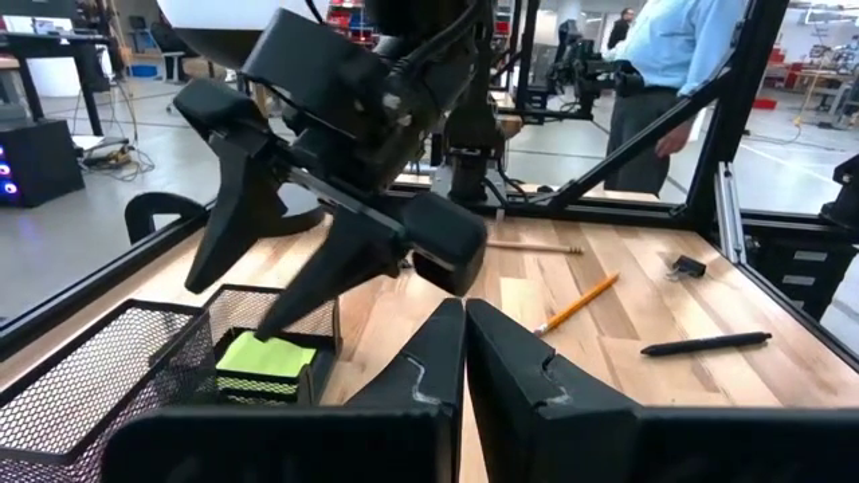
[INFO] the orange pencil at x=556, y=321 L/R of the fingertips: Right.
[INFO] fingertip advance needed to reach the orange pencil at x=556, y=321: 0.29 metres.
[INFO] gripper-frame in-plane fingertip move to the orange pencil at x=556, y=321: 0.11 metres to the right; 0.17 metres down.
